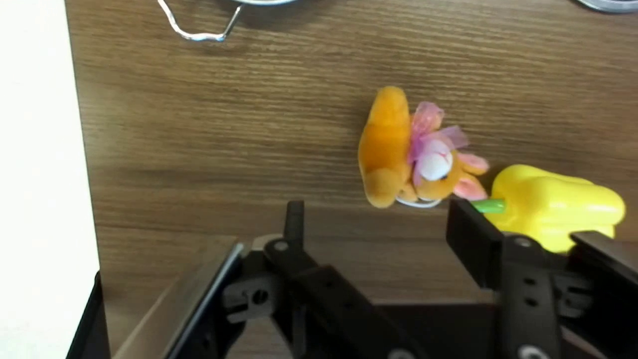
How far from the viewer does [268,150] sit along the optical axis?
21.1cm

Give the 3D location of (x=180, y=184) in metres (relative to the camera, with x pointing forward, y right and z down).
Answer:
(0.217, -0.083, 0.002)

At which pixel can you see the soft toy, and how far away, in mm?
[391, 150], 183 mm

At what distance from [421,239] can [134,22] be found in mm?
204

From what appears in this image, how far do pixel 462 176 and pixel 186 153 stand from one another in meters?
0.157

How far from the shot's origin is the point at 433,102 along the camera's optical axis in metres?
0.201

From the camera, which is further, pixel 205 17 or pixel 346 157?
pixel 346 157

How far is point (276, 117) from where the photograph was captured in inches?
8.05

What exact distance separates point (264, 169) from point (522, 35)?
156 millimetres

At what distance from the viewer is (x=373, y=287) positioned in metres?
0.244

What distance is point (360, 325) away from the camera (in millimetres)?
75

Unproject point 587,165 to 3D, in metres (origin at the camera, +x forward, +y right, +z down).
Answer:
(0.216, 0.158, -0.009)

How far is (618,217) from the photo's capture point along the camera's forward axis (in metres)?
0.187

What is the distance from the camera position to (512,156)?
21.3 centimetres

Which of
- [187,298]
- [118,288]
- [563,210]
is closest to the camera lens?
[187,298]

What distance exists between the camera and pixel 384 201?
0.185 metres

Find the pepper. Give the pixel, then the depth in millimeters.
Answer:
(553, 209), 185 millimeters

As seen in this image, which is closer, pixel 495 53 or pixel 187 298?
pixel 187 298

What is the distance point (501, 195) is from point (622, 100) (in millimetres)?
84
